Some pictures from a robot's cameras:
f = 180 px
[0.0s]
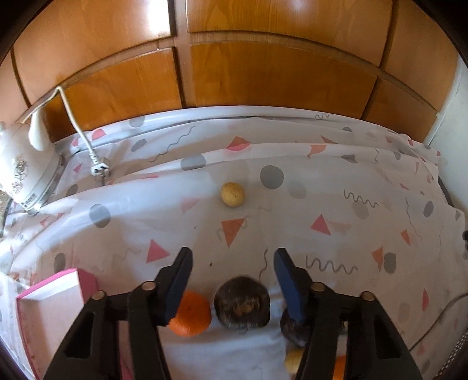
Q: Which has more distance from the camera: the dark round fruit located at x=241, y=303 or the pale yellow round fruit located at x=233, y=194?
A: It's the pale yellow round fruit.
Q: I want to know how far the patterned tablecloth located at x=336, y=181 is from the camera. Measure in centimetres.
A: About 22.4cm.
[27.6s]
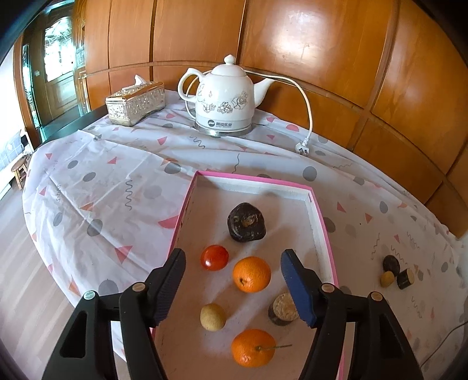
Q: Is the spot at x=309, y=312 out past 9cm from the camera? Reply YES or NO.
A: NO
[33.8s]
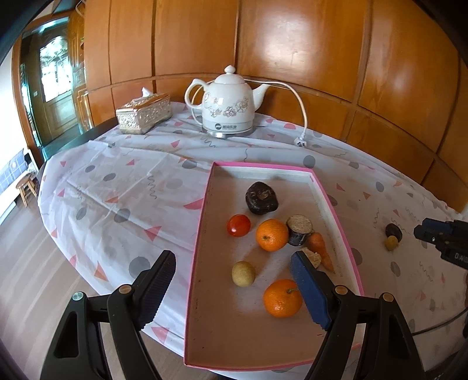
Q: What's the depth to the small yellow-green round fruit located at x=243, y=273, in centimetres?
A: Somewhere near 17.5cm.
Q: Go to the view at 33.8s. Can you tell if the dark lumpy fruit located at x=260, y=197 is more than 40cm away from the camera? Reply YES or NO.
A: NO
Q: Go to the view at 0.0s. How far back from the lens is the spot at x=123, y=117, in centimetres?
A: The spot at x=123, y=117 sits about 26.7cm away.
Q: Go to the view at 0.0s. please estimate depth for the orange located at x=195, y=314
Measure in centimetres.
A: It's 11.3cm away.
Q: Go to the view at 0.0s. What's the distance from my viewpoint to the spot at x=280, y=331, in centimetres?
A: That's 12.9cm.
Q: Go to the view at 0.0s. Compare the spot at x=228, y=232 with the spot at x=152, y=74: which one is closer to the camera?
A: Pretty sure it's the spot at x=228, y=232.
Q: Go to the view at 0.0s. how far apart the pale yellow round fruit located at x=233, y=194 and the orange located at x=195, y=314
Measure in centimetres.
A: It's about 12.5cm.
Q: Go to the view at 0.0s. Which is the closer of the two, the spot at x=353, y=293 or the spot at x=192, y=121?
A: The spot at x=353, y=293 is nearer the lens.
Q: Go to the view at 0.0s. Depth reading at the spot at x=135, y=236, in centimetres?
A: 17.6cm.
